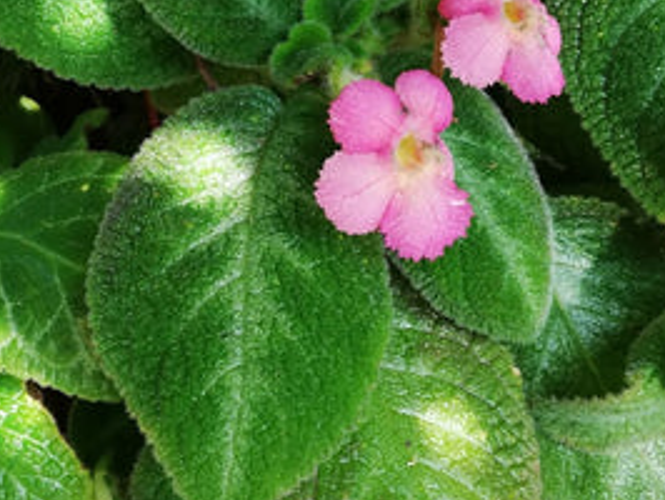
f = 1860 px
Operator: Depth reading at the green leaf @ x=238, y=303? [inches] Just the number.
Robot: 13.8
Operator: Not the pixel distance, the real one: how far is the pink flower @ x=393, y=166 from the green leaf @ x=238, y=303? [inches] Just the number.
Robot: 1.5
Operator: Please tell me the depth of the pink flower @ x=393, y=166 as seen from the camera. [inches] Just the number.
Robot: 13.5
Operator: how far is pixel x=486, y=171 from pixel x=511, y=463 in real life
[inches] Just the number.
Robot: 2.3
